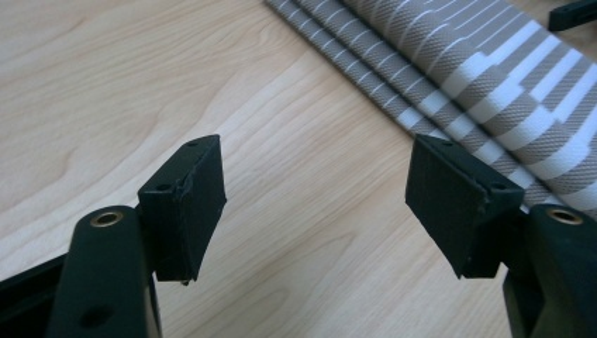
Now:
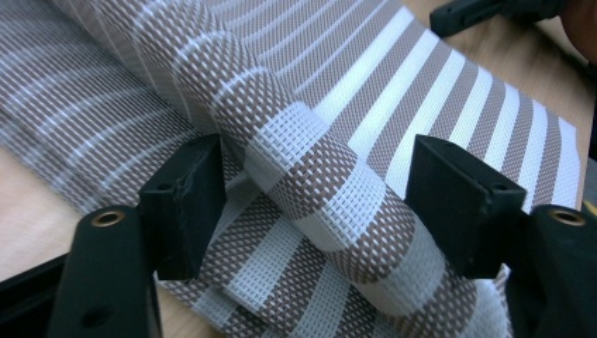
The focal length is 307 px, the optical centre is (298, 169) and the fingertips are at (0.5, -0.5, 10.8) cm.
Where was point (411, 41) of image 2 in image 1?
[538, 41]
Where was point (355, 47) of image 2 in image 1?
[499, 38]
